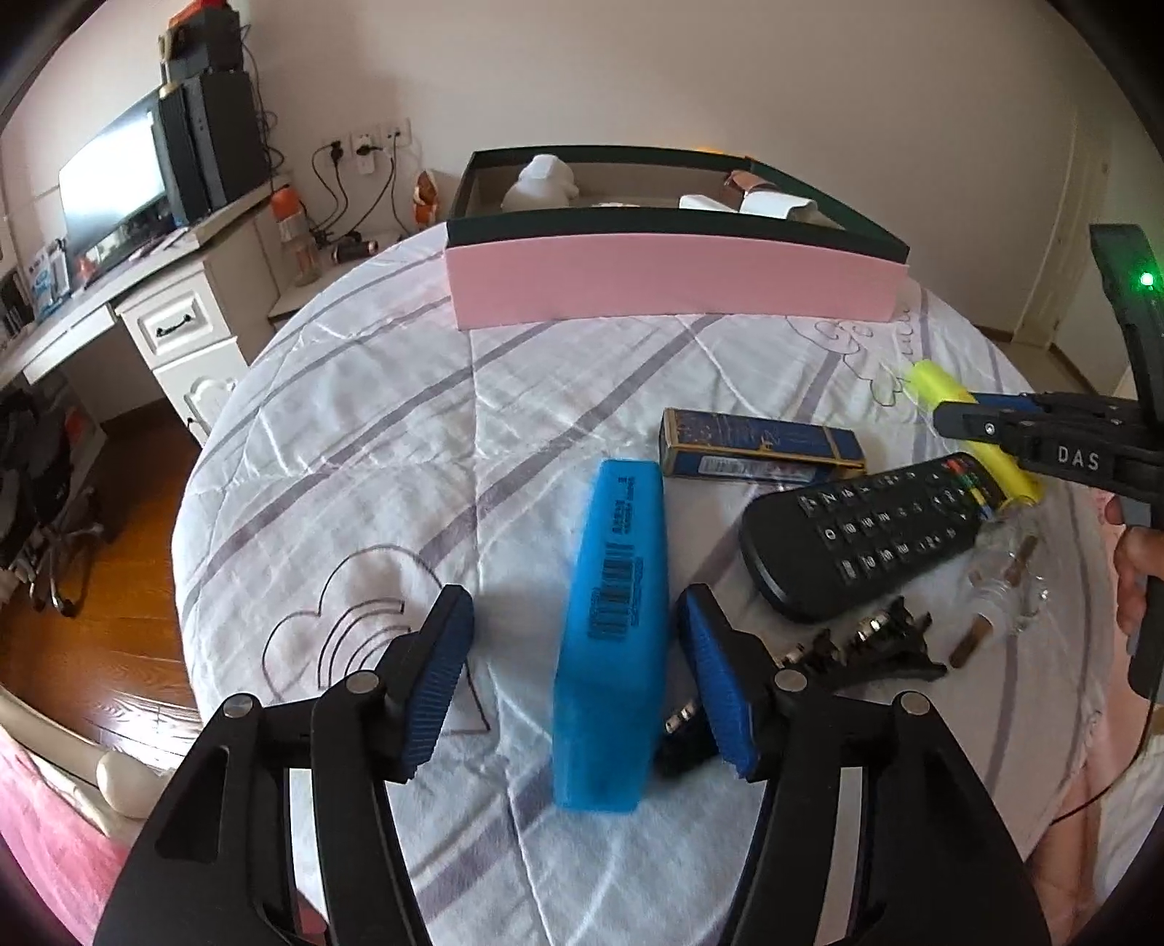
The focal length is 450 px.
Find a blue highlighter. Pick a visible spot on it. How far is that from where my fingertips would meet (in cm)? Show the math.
Where the fingertips would meet: pixel (569, 595), depth: about 13.1 cm
Blue highlighter: pixel (615, 632), depth: about 9.5 cm
Forward = object depth - fingertip depth = 9.5 - 13.1 = -3.6 cm
Right of the fingertips: about 1.0 cm
Down from the fingertips: about -0.1 cm
Straight-line distance = sqrt(forward^2 + right^2 + down^2) = sqrt((-3.6)^2 + 1.0^2 + (-0.1)^2) = 3.7 cm
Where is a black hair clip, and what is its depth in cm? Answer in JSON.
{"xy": [866, 640], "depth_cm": 9.8}
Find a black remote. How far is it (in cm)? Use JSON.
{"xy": [866, 535], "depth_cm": 11.7}
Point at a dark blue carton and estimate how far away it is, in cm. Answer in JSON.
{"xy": [757, 443], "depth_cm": 14.2}
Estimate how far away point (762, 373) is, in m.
0.188
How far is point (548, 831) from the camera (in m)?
0.079
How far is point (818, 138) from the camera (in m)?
0.998
